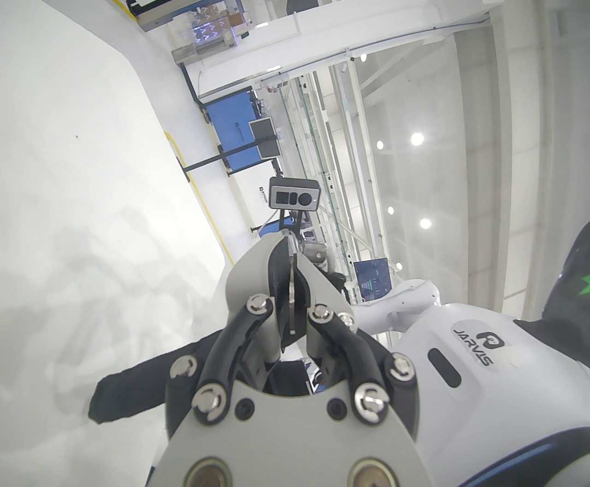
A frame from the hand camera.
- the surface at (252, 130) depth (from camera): 238.1 centimetres
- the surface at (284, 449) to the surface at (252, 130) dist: 275.7 centimetres
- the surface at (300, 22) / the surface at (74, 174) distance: 496.2 centimetres
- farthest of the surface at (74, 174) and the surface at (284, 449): The surface at (74, 174)
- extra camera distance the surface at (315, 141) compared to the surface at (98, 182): 545.1 centimetres
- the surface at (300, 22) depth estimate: 345.0 centimetres
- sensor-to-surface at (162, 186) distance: 48.5 centimetres
